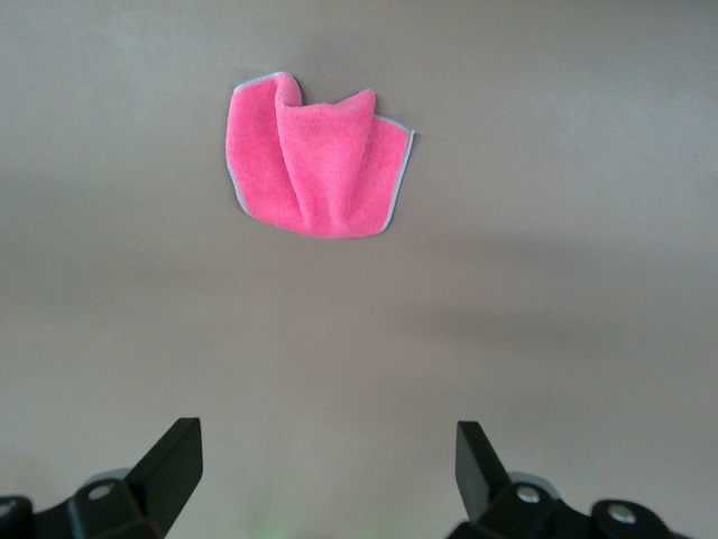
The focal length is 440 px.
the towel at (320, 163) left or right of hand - left
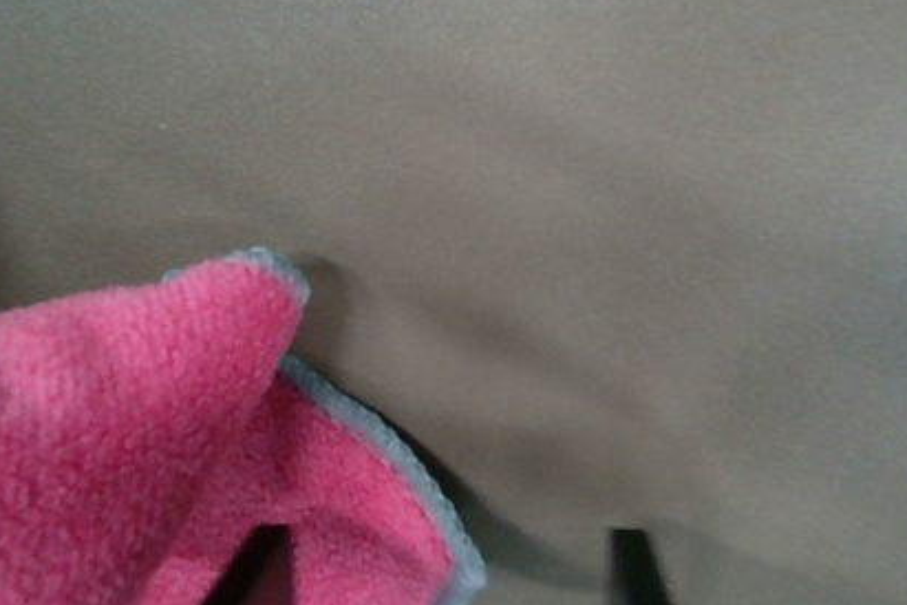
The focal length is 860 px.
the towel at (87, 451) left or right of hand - left
